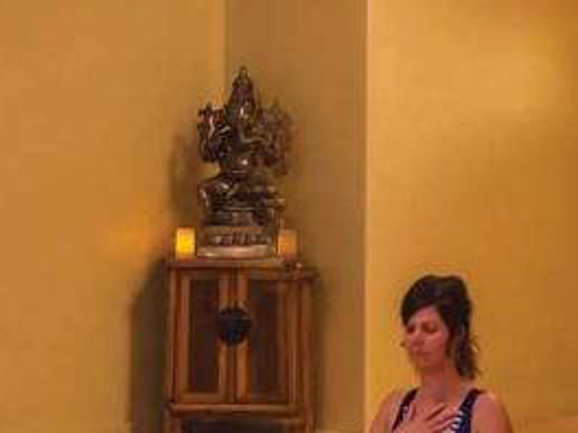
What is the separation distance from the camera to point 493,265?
7.79m

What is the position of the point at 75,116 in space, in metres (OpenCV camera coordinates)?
(-0.62, -0.29, 7.13)

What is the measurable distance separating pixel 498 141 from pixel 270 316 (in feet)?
3.44

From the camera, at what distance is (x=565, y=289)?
8129mm

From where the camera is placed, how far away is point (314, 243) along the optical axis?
24.1 feet

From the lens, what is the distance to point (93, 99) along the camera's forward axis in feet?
23.5

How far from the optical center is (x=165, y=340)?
7445 mm

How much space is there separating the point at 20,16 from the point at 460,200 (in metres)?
1.58

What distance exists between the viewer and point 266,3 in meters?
7.47

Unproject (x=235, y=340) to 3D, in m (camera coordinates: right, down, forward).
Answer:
(-0.16, 0.37, 7.15)

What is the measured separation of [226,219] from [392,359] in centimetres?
67

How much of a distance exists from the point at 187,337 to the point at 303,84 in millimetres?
858

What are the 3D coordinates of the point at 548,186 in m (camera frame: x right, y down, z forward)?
(0.88, -0.10, 8.02)

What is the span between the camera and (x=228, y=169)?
7231 millimetres

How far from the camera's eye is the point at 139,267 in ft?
24.3

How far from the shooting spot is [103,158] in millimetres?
7237
